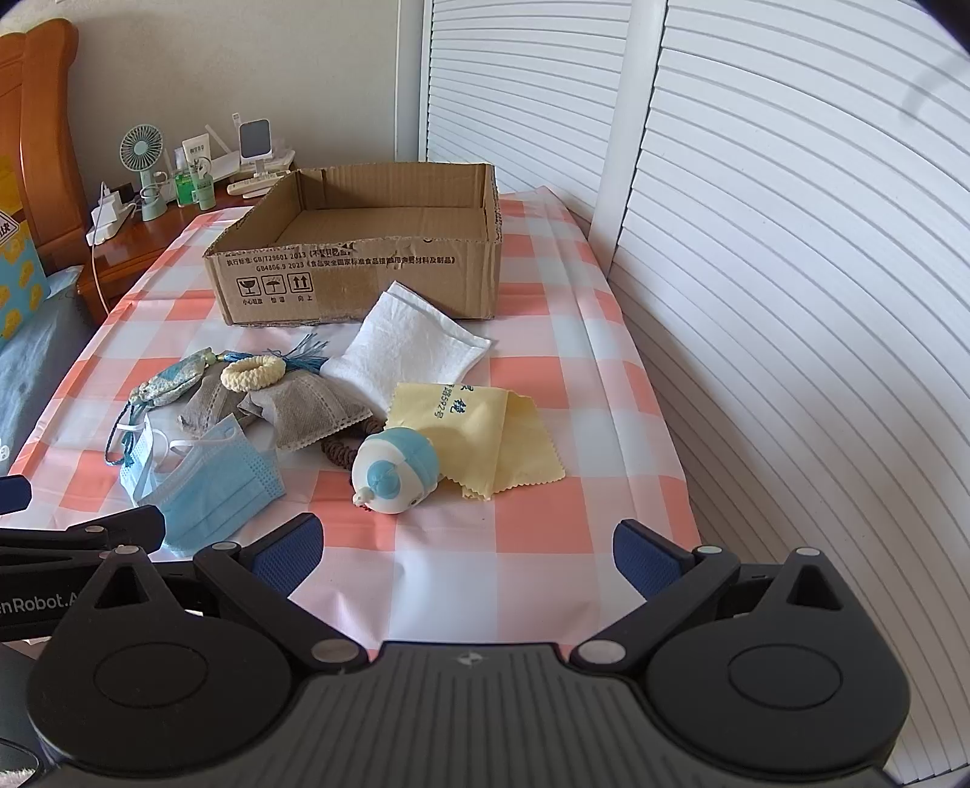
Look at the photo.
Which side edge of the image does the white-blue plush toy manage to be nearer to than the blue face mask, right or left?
Right

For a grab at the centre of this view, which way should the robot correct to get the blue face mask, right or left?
Left

